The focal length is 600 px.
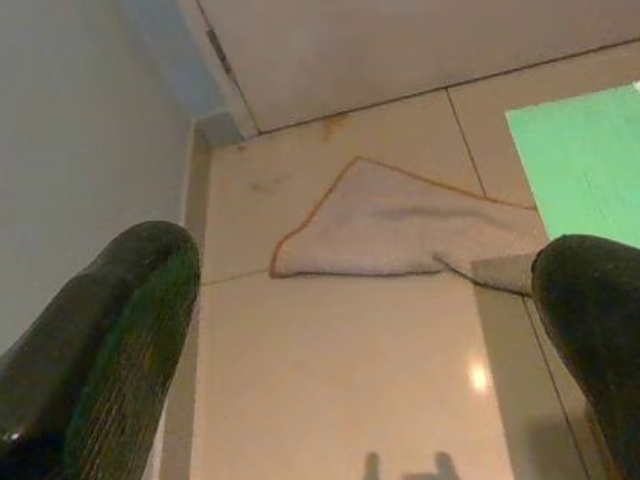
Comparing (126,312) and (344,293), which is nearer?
(126,312)

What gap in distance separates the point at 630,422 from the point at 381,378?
79.9 centimetres

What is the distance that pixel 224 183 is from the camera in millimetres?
1162

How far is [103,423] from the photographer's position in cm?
6.6

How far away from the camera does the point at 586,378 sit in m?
0.088

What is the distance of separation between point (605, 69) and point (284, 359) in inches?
31.10

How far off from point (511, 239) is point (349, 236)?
0.257m

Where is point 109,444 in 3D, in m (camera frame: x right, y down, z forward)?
(-0.023, 0.023, 0.068)

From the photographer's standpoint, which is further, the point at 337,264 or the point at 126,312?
the point at 337,264

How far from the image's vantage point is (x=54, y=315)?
70 mm

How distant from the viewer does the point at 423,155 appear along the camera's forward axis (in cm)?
106.5

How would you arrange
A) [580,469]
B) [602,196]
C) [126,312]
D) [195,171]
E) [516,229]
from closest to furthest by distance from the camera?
[126,312]
[602,196]
[580,469]
[516,229]
[195,171]

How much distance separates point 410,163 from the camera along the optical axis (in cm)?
106.3

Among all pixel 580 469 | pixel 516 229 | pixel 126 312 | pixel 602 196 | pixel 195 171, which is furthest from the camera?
pixel 195 171

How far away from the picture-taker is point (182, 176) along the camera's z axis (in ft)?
3.597

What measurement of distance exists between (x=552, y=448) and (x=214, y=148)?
0.832 metres

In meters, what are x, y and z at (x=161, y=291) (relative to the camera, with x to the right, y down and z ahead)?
(-0.022, 0.007, 0.085)

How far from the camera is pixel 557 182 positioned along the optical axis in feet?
1.277

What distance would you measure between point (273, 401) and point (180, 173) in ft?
1.515

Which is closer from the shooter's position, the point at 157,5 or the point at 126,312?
the point at 126,312

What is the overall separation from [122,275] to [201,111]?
1.147 m

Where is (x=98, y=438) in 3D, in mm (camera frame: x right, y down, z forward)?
(-24, 21, 65)

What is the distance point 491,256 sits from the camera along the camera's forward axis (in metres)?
0.907
